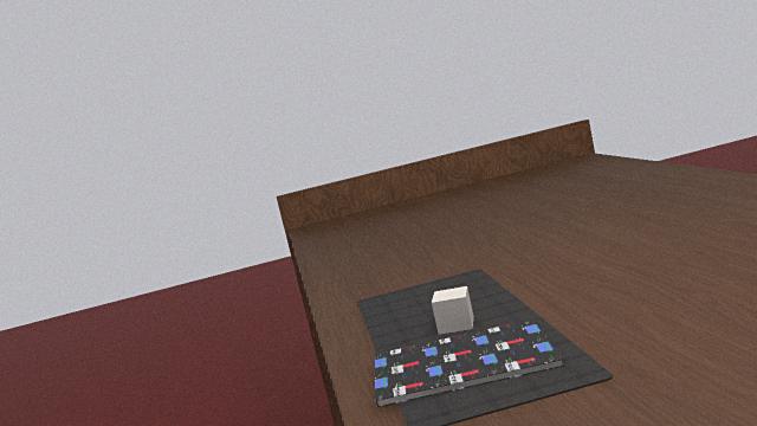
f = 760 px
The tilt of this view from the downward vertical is 80°.
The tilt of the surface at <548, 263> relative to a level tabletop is 0°.
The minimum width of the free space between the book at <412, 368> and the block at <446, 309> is 3.8 cm.
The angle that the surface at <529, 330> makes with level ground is 0°.
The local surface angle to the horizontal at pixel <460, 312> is 90°.
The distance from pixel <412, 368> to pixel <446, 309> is 14.3 cm.
